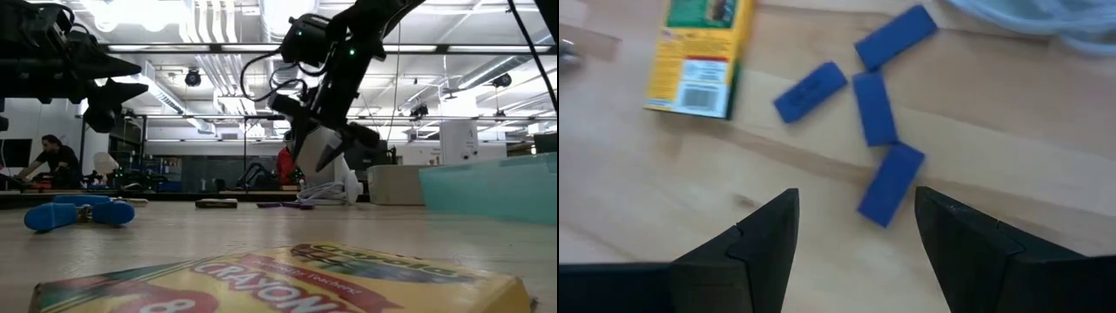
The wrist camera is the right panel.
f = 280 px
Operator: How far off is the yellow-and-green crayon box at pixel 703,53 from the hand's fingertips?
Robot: 176 mm, roughly.
